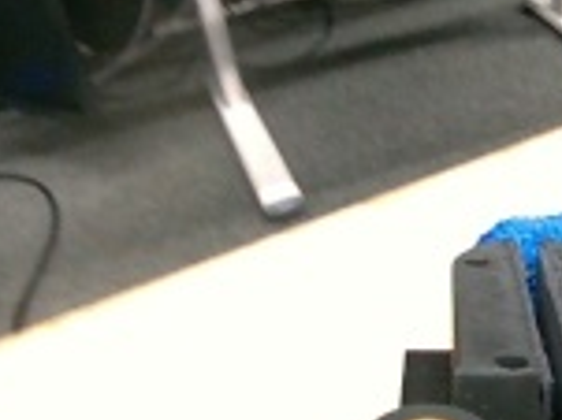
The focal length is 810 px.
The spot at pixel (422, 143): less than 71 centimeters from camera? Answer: Nope
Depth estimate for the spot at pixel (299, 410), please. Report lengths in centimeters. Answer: 28.0 centimeters
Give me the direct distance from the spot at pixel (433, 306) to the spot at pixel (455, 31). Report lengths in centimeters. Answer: 156.0 centimeters
